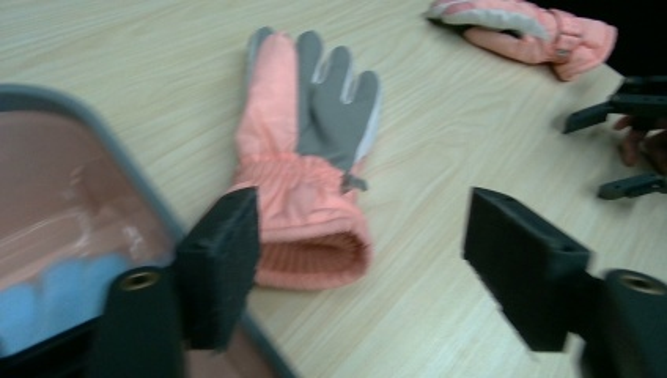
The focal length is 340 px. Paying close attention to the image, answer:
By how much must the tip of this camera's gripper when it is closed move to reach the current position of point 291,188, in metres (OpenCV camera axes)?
(-0.033, -0.008, 0.079)

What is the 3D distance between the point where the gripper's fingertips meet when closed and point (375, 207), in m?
0.143

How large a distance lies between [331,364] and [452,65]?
32.5cm

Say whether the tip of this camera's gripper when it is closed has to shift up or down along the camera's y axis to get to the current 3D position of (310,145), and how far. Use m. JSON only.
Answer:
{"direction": "up", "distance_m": 0.036}

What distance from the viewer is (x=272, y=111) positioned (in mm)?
217

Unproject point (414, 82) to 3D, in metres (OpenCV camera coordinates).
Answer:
(0.081, -0.107, 0.343)

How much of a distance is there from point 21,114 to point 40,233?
0.272 feet

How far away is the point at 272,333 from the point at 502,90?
1.119ft

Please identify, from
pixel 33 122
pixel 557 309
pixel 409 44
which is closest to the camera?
pixel 557 309

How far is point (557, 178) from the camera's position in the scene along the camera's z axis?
321mm

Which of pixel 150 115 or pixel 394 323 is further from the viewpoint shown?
pixel 150 115

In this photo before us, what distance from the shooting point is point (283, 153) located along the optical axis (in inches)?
8.31

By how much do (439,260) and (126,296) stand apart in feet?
0.718

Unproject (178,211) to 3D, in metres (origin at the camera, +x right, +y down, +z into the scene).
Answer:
(-0.100, 0.014, 0.219)

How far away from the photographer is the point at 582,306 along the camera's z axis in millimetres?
67

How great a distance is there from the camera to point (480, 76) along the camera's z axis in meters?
0.377

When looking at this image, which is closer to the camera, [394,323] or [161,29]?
[394,323]

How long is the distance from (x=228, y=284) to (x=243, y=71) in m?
0.258

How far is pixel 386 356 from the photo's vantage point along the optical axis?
0.671 ft

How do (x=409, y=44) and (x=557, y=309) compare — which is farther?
(x=409, y=44)

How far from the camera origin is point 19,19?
266 mm

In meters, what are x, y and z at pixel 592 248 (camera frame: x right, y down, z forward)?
(0.219, 0.050, 0.287)

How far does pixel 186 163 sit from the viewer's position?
0.238m

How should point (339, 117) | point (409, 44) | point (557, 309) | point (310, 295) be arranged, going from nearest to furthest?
point (557, 309) → point (310, 295) → point (339, 117) → point (409, 44)

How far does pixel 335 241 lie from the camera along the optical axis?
0.636 feet

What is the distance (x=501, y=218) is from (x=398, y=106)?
251 millimetres

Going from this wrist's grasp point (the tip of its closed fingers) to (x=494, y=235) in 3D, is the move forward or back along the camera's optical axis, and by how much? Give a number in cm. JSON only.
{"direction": "back", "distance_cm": 2.7}
